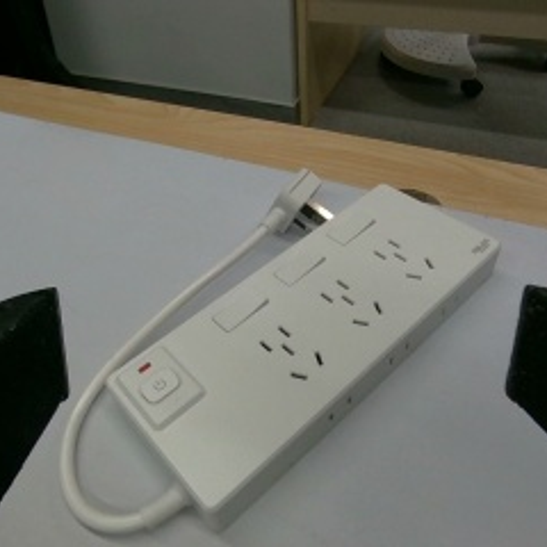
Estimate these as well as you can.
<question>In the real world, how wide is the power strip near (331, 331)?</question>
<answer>8.7 cm</answer>
